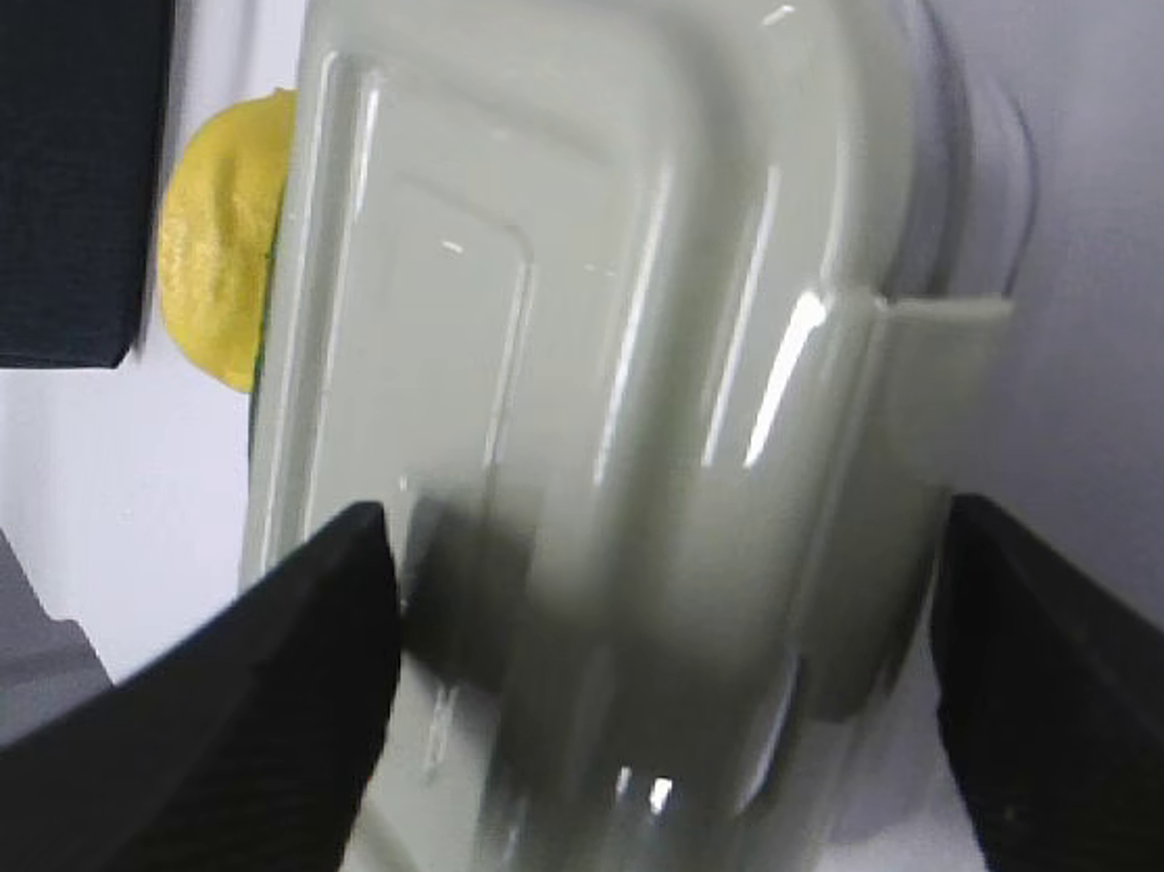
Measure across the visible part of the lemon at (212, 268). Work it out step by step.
Physical size ≈ 5.5 cm
Opposite edges: (197, 366), (238, 102)
Apparent size = sqrt((238 - 197)^2 + (366 - 102)^2) = 267 px
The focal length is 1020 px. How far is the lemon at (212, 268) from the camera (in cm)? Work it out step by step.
Depth = focal length * physical size / apparent size = 1020 * 5.5 / 267 = 21.0 cm
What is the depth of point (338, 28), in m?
0.120
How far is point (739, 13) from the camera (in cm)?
7.9
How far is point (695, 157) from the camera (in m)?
0.079
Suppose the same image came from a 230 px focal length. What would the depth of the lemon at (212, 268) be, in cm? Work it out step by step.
Depth = focal length * physical size / apparent size = 230 * 5.5 / 267 = 4.7 cm
